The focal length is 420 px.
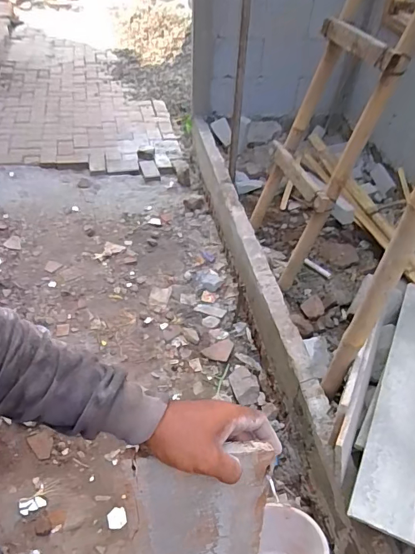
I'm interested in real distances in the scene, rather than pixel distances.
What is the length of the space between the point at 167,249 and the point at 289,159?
0.813 meters

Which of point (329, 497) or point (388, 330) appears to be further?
point (388, 330)

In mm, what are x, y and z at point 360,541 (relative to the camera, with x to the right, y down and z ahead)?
(407, 693, 989)

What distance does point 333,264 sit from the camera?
6.933ft

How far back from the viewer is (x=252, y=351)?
6.055 feet

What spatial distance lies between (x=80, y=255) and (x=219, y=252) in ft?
2.471

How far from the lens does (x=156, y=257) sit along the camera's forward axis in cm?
235.2

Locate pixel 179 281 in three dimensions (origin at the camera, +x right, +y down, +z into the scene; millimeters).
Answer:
(-141, 42, 2213)

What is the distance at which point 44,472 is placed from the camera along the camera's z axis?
1.370 metres

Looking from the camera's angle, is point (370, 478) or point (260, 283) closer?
point (370, 478)

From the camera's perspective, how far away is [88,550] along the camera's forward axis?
1.158m

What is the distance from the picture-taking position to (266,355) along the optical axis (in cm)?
171.4

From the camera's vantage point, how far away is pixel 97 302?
6.750 ft

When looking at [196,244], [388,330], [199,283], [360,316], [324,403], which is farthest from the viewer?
[196,244]

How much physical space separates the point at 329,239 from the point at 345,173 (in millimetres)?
722

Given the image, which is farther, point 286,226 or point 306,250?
point 286,226

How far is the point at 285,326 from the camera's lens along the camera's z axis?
1595mm

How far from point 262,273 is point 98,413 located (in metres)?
1.519

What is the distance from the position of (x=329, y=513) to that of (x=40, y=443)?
1.039 meters

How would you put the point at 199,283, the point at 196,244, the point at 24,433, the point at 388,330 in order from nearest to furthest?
the point at 24,433 < the point at 388,330 < the point at 199,283 < the point at 196,244

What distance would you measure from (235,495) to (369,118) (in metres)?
1.466

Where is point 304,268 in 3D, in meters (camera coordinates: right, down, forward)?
(0.463, -0.020, 2.068)

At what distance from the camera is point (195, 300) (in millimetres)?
2125
